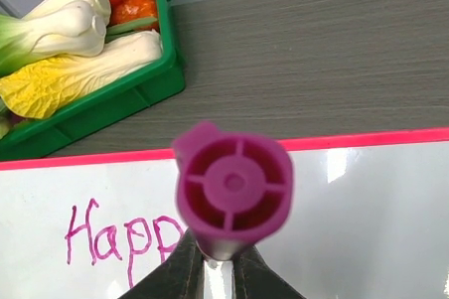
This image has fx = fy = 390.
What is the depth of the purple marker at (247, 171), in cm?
5.3
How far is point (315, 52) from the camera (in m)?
0.44
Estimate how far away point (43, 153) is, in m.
0.54
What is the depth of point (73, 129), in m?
0.51
